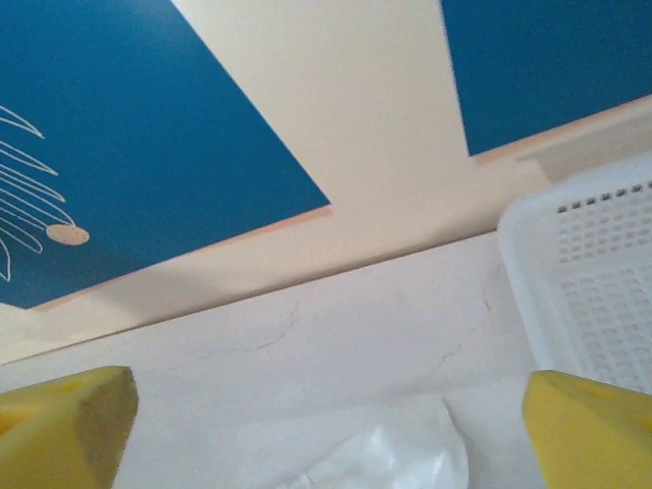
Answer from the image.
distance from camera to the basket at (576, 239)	347 mm
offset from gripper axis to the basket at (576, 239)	216 mm to the right / 80 mm down
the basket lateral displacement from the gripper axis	216 mm to the right
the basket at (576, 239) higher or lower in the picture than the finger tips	higher
